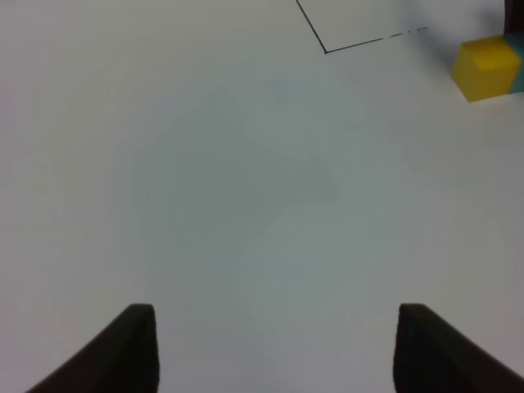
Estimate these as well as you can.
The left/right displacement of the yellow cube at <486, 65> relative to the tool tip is 8 in to the right.
